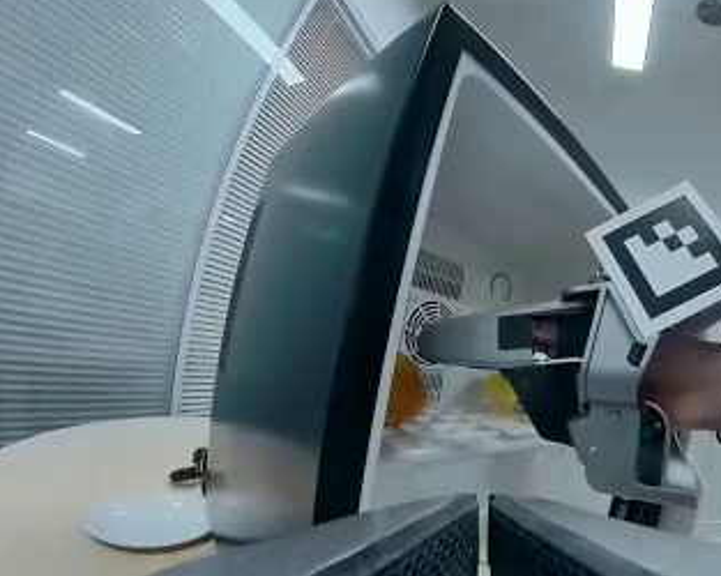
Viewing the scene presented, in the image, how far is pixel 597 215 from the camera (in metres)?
0.277

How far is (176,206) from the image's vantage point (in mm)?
1084

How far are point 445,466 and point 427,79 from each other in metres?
0.449

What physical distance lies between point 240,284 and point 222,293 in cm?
90.1

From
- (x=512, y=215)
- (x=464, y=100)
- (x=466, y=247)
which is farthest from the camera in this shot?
(x=466, y=247)

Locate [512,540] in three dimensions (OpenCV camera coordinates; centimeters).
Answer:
(3.7, 7.0, 7.5)

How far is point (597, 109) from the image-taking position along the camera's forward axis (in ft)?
7.645

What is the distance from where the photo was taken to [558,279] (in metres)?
0.438

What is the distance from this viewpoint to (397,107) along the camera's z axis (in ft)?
0.537

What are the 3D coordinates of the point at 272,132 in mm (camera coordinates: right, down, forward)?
(-346, -577, 1320)

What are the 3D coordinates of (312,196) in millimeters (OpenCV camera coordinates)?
(-33, -59, 236)

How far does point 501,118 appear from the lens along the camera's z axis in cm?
20.4

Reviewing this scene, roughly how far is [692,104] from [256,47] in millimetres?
3123

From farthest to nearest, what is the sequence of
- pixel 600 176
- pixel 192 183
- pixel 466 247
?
pixel 192 183
pixel 466 247
pixel 600 176

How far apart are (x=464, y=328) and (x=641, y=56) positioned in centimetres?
226.9

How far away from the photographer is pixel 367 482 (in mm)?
149

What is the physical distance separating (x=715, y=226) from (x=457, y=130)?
0.572 feet

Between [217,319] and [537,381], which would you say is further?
[217,319]

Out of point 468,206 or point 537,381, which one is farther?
point 468,206

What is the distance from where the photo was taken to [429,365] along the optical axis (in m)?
0.418

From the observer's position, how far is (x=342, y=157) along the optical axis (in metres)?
0.208

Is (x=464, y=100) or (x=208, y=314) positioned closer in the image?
(x=464, y=100)

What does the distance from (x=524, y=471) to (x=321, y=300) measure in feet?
1.402
